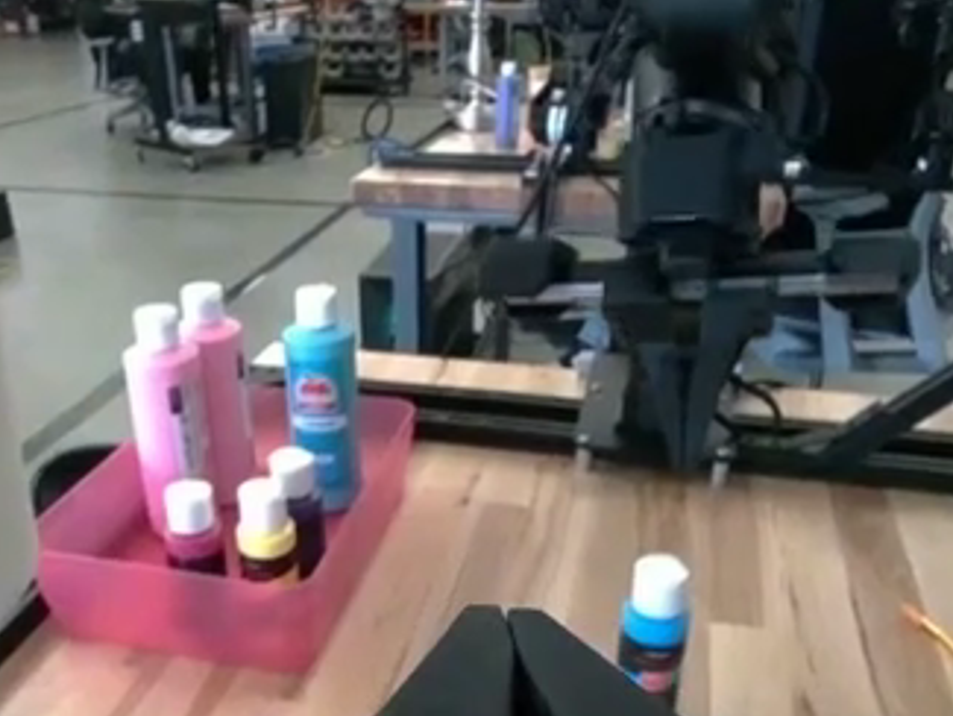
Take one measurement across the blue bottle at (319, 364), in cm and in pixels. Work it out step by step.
Actual span ≈ 15.3 cm
Edge pixels: (318, 285), (323, 502)
Span in pixels = √((323 - 318)² + (502 - 285)²) = 217 px
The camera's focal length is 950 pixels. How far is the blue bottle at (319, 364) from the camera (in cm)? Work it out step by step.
Depth = focal length · actual span / span in pixels = 950 · 15.3 / 217 = 67.0 cm
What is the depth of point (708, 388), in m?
0.41
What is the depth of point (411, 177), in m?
1.83
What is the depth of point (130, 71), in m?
5.56
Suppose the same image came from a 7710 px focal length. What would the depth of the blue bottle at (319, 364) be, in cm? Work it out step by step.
Depth = focal length · actual span / span in pixels = 7710 · 15.3 / 217 = 543.6 cm
